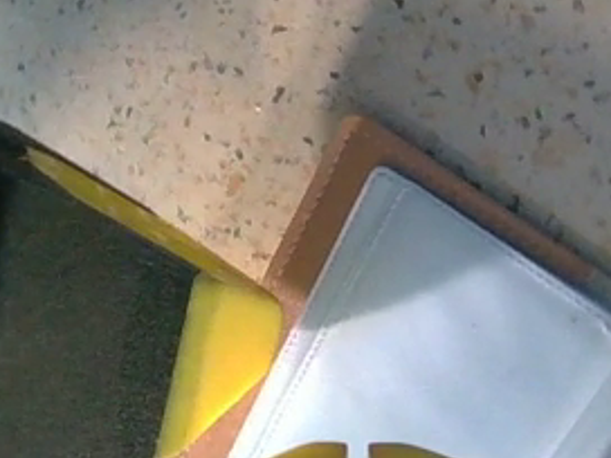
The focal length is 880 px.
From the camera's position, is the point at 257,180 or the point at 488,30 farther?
the point at 257,180

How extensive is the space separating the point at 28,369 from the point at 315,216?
0.071m

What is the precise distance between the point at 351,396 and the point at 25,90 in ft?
0.412

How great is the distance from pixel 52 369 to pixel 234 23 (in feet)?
0.298

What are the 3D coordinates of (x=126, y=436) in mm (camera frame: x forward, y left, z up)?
(155, 30, -35)

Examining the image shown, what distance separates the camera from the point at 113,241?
0.479ft

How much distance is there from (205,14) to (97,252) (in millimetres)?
80

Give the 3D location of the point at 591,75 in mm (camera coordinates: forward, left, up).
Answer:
(157, -52, 28)

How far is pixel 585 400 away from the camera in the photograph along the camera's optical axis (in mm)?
157

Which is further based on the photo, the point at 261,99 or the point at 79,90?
the point at 79,90

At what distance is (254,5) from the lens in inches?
7.71

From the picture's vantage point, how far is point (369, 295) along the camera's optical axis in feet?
0.591

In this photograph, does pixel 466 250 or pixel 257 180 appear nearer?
pixel 466 250

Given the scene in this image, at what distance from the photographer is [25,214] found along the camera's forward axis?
0.460 feet

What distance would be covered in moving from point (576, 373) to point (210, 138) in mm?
100

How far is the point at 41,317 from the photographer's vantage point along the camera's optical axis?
145mm

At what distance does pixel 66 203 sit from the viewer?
0.142m

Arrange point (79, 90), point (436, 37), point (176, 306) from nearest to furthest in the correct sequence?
point (176, 306) → point (436, 37) → point (79, 90)

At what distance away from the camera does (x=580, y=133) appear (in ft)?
0.526

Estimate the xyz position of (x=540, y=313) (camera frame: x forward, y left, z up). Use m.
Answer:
(0.160, -0.043, -0.015)

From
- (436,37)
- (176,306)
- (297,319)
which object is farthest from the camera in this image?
(297,319)

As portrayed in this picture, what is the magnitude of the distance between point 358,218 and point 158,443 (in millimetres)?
58

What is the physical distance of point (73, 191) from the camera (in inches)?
5.78
